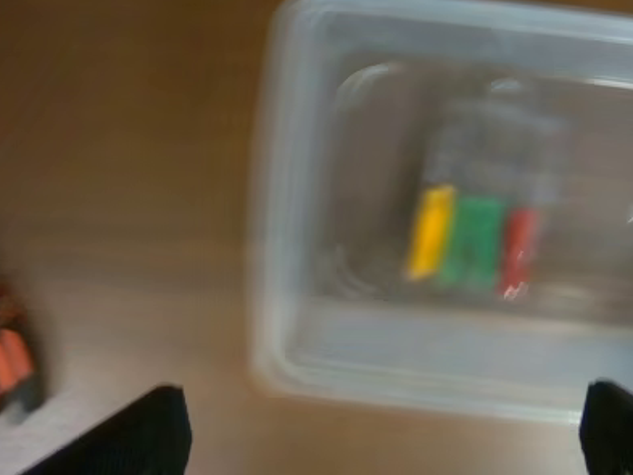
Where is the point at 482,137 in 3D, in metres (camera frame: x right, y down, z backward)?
(0.104, -0.062, -0.315)

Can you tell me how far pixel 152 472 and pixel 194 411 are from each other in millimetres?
306

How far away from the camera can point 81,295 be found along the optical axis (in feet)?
1.21

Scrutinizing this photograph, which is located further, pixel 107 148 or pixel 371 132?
pixel 107 148

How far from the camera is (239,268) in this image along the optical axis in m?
0.35

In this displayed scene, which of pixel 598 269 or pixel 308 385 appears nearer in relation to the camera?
pixel 308 385

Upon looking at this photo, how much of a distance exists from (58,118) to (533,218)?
0.30m

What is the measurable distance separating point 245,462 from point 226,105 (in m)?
0.24

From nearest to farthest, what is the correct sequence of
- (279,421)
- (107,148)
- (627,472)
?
(627,472) → (107,148) → (279,421)

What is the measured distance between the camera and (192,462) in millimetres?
384

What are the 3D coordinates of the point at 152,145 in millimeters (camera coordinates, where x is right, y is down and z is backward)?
(-101, -58, -342)

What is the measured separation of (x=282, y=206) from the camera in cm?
25.5

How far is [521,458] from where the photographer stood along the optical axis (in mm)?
355

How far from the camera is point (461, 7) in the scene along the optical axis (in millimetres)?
216

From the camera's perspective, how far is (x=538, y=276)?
327mm

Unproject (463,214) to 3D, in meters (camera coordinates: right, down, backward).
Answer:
(0.093, -0.014, -0.324)

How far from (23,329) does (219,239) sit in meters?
0.15

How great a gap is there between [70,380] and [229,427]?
0.11 m

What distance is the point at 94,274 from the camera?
364 mm

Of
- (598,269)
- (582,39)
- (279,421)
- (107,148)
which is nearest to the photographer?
(582,39)

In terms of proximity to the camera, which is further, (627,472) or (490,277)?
(490,277)

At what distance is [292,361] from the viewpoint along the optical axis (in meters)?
0.27

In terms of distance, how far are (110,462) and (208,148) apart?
0.919 ft
